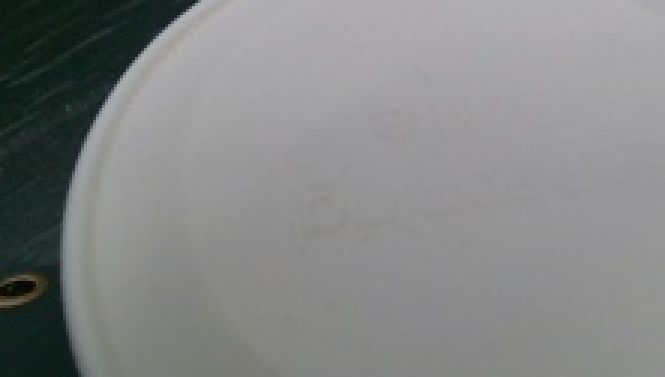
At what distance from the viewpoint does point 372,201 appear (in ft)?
0.241

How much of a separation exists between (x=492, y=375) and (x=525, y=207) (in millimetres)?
19

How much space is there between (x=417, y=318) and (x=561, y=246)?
0.058ft

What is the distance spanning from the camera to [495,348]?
6.4cm

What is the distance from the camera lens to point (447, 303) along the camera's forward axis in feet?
0.218

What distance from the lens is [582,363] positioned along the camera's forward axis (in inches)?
2.46

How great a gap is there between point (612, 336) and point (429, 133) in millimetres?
30

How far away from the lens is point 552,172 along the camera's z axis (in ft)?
0.244

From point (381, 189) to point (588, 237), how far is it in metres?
0.023

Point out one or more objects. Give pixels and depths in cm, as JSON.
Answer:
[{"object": "white lid", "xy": [501, 225], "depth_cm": 7.1}]

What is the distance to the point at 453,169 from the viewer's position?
0.247ft

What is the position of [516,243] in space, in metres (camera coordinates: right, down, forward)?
(0.020, 0.006, 0.070)

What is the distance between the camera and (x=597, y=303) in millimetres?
66

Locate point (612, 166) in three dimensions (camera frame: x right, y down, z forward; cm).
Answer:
(3.3, -0.3, 7.5)

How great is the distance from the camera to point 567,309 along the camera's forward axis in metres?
0.066
